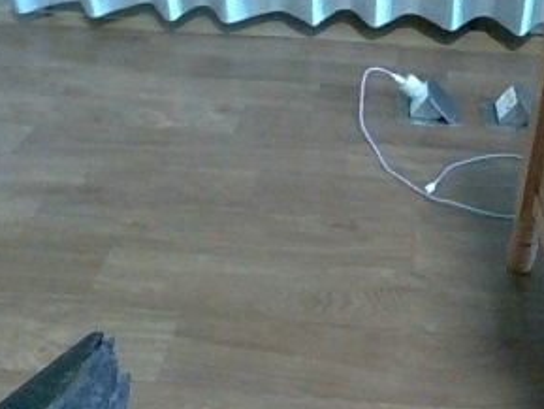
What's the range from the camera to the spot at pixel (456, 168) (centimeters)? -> 120.4 centimeters
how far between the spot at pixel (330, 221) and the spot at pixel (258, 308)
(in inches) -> 8.2 inches
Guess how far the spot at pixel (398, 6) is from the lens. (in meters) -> 1.662 meters
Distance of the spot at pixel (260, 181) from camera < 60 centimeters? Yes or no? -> no
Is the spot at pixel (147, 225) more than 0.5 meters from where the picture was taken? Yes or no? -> yes
